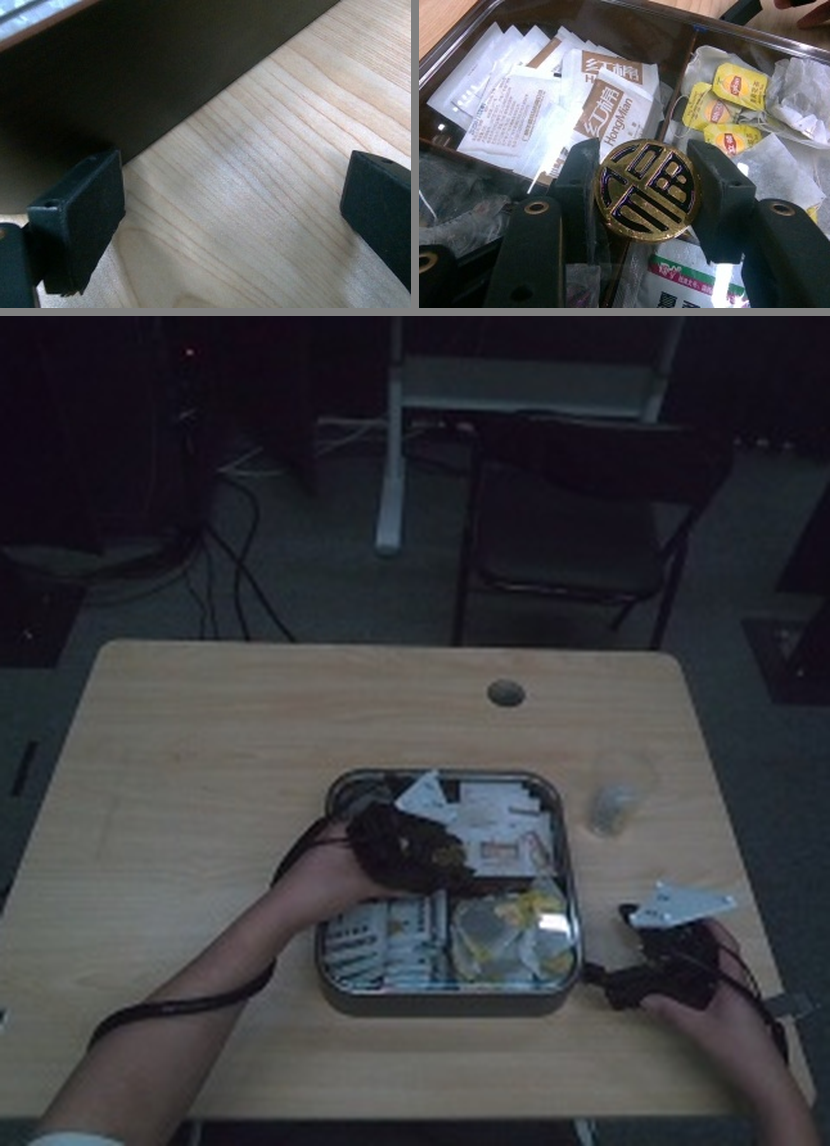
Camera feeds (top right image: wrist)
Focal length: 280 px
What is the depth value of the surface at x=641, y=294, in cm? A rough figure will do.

Approximately 11 centimetres.

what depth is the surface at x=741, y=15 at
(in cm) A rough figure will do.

Approximately 24 centimetres.

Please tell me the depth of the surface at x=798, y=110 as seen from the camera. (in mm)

Approximately 148 millimetres.

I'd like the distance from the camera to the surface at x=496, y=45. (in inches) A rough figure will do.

Approximately 7 inches.

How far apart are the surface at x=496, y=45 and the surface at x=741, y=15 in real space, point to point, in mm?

Approximately 195 millimetres.

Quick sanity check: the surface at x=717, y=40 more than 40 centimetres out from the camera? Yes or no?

No.

